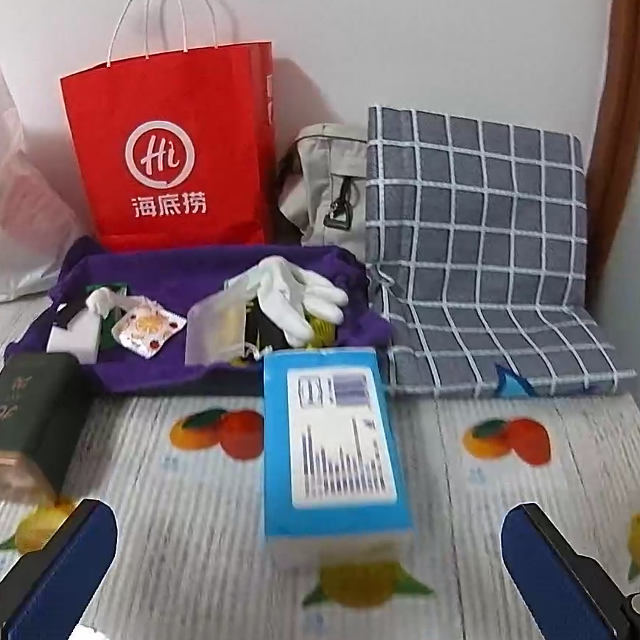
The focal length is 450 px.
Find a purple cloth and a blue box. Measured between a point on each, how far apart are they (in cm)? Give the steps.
Purple cloth: at (169, 272), depth ≈ 52.8 cm
Blue box: at (334, 445), depth ≈ 29.4 cm
Gap in the image plane ≈ 25.6 cm
Depth gap = 52.8 − 29.4 = 23.4 cm
Straight-line distance = √(gap in the image plane² + depth gap²) = √(25.6² + 23.4²) = 34.7 cm
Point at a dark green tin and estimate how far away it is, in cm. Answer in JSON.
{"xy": [25, 423], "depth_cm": 29.8}
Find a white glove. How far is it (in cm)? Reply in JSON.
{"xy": [301, 294], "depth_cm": 41.5}
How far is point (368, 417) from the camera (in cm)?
31.0
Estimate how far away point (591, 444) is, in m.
0.356
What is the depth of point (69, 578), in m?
0.080
